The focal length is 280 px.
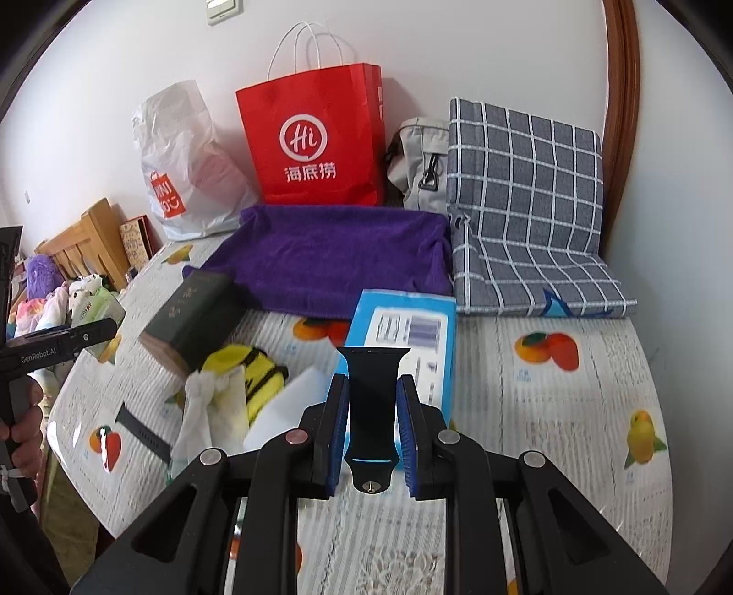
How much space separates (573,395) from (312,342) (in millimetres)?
284

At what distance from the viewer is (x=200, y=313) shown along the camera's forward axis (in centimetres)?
26.4

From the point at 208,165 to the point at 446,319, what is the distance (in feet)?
1.57

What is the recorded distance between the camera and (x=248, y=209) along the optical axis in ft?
1.51

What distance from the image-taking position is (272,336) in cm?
31.1

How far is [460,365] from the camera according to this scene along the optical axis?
266 mm

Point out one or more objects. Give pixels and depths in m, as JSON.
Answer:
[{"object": "blue tissue pack", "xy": [408, 329], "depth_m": 0.228}, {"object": "checked cushion", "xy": [526, 206], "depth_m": 0.344}, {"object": "grey pouch", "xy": [421, 159], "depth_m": 0.411}, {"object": "dark box", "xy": [193, 316], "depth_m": 0.257}]

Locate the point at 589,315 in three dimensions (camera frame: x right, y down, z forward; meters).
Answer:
(0.275, 0.005, 0.281)

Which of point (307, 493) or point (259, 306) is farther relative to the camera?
point (259, 306)

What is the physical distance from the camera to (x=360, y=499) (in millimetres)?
187

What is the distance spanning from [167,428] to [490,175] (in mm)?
507

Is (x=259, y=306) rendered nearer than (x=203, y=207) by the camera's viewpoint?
Yes

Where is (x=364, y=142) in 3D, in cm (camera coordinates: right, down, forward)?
(-1.2, -26.8, 39.1)

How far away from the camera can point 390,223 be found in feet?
1.41

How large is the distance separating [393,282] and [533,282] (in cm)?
17.7

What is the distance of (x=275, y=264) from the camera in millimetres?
398

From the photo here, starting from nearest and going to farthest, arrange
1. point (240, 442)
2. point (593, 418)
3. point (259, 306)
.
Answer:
point (240, 442)
point (593, 418)
point (259, 306)

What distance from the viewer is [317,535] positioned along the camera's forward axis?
16.6 cm
